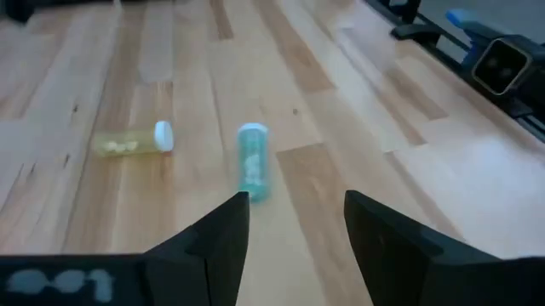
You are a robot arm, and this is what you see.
the yellowish pill bottle seen at (128, 143) distance along gripper axis (inches) ... 5
the pale teal bottle seen at (252, 136) distance along gripper axis (inches) ... 5
the pale teal bottle seen at (252, 136) horizontal side vs hand ... left
lateral correction for the yellowish pill bottle seen at (128, 143) (inches; positive means right) ... -6
